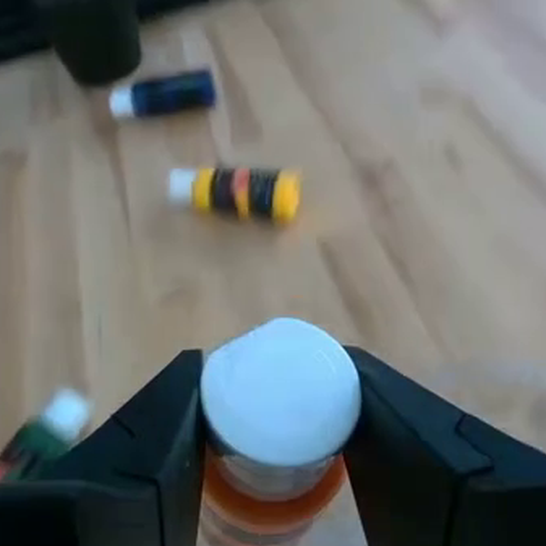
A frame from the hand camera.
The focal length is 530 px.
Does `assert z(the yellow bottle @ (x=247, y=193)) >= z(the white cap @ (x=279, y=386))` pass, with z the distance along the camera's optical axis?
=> yes
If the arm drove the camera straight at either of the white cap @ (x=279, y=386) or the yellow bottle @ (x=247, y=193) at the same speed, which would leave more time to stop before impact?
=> the yellow bottle
